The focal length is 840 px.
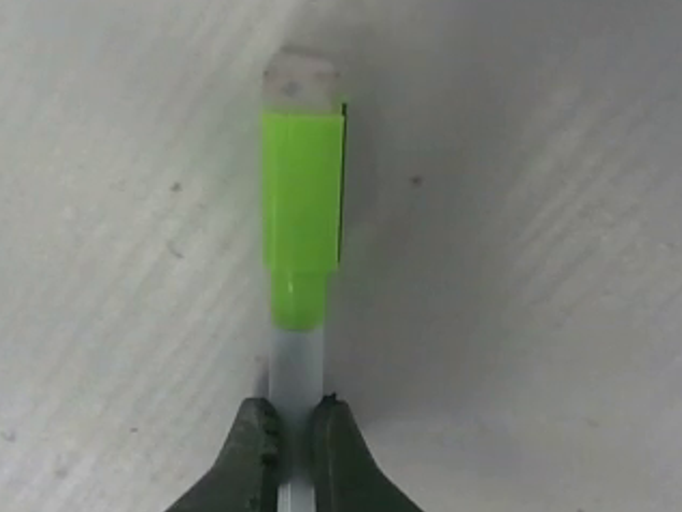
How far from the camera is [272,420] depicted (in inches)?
5.13

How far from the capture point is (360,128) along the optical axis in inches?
5.11

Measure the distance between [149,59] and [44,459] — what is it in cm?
8.2

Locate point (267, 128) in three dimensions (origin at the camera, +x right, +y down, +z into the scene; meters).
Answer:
(-0.010, -0.018, 0.120)

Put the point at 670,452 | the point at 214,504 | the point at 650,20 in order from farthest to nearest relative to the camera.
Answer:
the point at 670,452
the point at 650,20
the point at 214,504

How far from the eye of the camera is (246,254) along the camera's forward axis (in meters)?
0.14

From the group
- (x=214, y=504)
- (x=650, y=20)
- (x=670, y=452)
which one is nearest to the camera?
(x=214, y=504)

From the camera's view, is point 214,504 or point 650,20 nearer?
point 214,504

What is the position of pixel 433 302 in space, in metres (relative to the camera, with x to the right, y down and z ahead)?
(0.015, 0.008, 0.140)

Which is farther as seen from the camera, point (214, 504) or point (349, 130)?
point (349, 130)

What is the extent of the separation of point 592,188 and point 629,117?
12 mm

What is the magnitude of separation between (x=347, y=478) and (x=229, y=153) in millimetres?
57

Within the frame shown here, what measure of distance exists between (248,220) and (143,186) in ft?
0.06

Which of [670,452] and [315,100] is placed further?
[670,452]

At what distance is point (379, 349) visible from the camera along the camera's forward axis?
144 mm

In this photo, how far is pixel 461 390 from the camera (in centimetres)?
14.6

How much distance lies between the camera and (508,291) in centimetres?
13.8

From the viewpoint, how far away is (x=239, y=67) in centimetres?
12.8

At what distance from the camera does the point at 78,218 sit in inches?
5.50

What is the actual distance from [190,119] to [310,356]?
0.04m

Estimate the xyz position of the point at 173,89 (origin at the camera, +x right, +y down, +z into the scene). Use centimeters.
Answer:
(-2.6, -2.6, 13.0)

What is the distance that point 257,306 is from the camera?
0.469 ft

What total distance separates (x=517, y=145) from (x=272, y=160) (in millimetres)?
37
